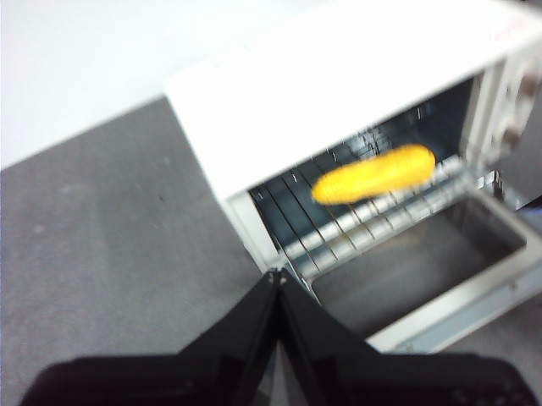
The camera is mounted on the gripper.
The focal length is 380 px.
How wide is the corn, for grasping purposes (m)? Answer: Roughly 0.04 m
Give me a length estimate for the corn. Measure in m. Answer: Roughly 0.14 m
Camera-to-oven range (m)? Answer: Roughly 0.36 m
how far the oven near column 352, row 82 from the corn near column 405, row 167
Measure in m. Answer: Roughly 0.12 m
